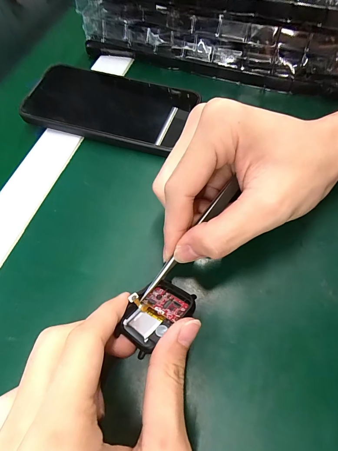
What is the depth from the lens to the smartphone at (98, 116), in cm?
26.0
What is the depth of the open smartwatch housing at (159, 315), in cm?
16.9
